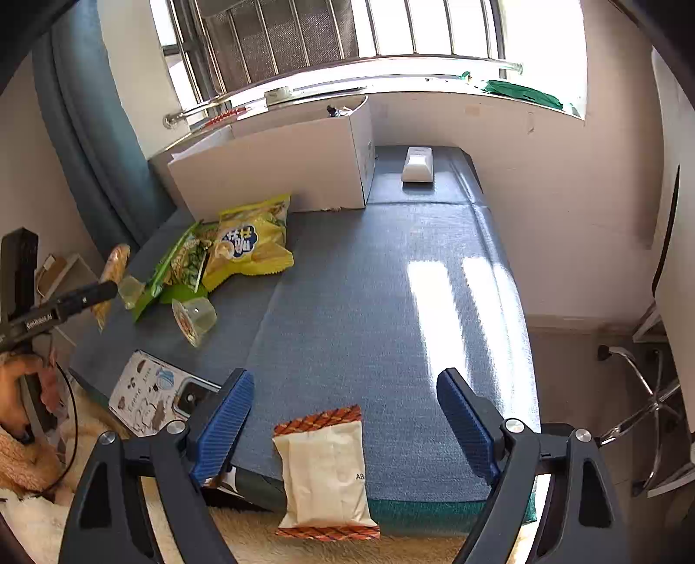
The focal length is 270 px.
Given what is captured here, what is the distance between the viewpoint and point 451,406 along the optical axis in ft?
0.303

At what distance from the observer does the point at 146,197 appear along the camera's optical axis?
60.2 centimetres

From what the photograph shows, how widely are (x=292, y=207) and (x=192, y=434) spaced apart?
1.034ft

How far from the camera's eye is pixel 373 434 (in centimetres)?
15.1

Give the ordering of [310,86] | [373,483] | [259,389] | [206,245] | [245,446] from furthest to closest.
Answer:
1. [310,86]
2. [206,245]
3. [259,389]
4. [245,446]
5. [373,483]

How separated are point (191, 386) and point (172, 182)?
764 millimetres

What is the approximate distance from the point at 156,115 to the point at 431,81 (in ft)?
3.027

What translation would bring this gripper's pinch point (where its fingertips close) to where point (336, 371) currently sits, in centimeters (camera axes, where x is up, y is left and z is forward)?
(-1.4, 0.5, 5.6)

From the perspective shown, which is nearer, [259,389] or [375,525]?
[375,525]

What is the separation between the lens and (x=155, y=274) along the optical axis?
0.286 meters

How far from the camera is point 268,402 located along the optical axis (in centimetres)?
17.7

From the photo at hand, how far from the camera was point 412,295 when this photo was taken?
21.8cm

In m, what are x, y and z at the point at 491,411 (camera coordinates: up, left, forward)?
(-0.038, -0.050, 0.075)

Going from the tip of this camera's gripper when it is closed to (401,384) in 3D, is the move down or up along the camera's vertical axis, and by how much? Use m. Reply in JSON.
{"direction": "down", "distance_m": 0.020}

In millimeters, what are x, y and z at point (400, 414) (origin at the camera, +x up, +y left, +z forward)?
(-73, -37, 156)

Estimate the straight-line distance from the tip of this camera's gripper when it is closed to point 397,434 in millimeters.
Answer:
60

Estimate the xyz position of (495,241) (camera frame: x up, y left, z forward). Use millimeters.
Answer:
(60, -159, 241)

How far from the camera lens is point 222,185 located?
32.0cm

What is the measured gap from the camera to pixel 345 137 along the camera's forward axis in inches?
9.71

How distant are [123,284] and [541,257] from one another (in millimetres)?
899

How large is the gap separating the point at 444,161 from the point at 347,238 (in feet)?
0.864

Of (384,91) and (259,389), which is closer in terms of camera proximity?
(259,389)

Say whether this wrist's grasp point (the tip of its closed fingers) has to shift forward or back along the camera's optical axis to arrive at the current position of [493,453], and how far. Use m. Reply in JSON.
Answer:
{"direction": "back", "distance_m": 0.069}

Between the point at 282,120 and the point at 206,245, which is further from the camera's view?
the point at 282,120

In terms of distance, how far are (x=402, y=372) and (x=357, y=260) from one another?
4.79 inches

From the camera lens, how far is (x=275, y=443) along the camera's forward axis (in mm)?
143

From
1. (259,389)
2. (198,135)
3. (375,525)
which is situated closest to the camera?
(375,525)
